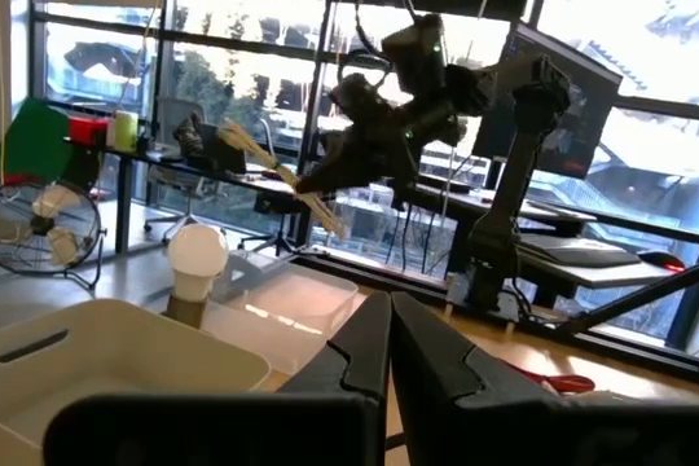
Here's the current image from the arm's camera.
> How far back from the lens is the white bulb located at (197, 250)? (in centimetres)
41.4
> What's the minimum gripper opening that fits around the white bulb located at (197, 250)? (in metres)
0.052
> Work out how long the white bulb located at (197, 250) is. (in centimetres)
7.8
